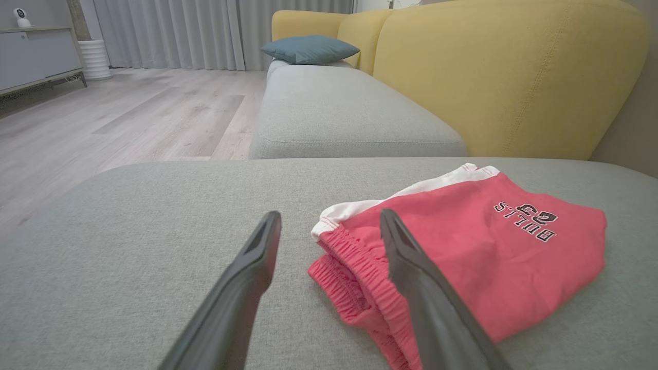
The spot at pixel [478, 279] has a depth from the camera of 17 centimeters.
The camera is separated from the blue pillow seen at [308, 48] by 150 centimeters.
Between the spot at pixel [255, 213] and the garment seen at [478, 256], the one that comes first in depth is the garment seen at [478, 256].
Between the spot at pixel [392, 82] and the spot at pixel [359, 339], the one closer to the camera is the spot at pixel [359, 339].
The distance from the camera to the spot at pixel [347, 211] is 21 centimeters.
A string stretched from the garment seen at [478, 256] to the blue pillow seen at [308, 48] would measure 163 centimeters.
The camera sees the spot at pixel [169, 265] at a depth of 21 centimeters.
